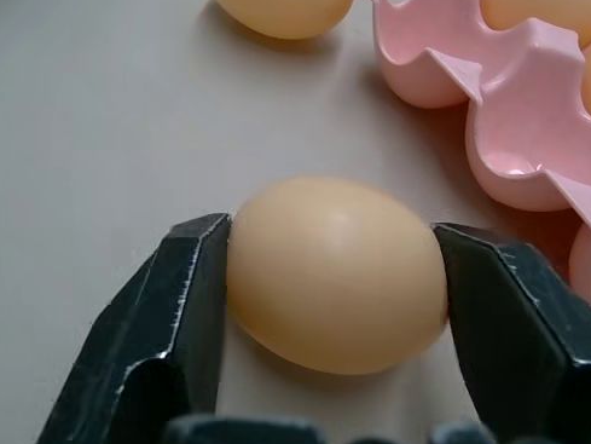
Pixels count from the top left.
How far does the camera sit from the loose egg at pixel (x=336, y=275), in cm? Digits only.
8.2
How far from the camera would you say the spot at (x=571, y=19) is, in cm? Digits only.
14.5
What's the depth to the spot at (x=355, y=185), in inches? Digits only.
3.8
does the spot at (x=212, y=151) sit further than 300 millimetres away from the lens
No
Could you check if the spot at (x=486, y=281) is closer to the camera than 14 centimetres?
Yes
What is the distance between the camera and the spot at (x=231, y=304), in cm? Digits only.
9.5
